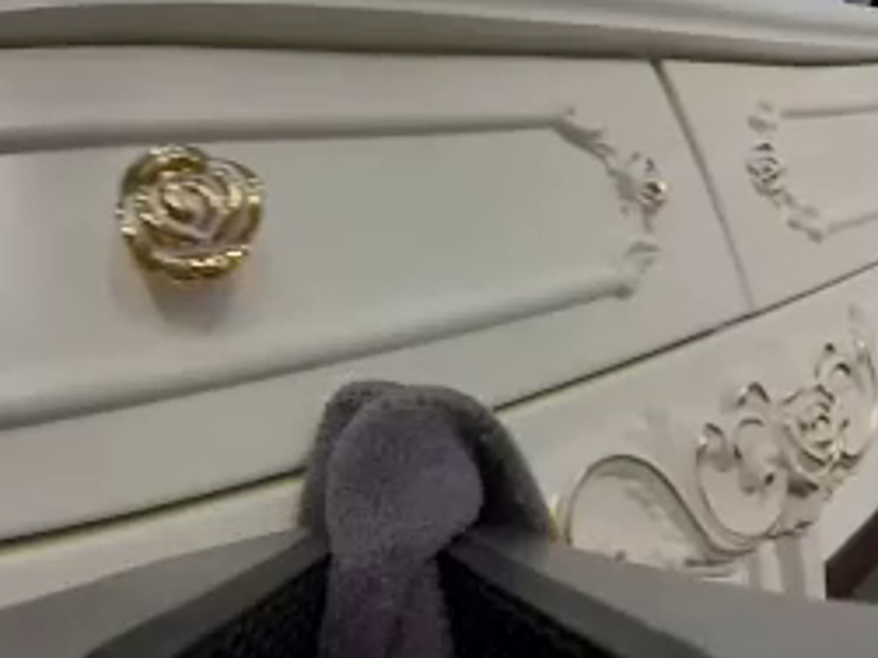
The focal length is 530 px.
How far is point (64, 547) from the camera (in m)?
0.093
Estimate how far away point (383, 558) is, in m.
0.091
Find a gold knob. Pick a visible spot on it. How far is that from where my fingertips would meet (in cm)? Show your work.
Where the fingertips would meet: pixel (411, 516), depth: about 11.0 cm
Gold knob: pixel (190, 211), depth: about 10.4 cm
Forward = object depth - fingertip depth = 10.4 - 11.0 = -0.6 cm
Right of the fingertips: about -4.5 cm
Down from the fingertips: about -6.6 cm
Distance = sqrt(forward^2 + right^2 + down^2) = sqrt((-0.6)^2 + (-4.5)^2 + (-6.6)^2) = 8.0 cm
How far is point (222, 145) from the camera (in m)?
0.131
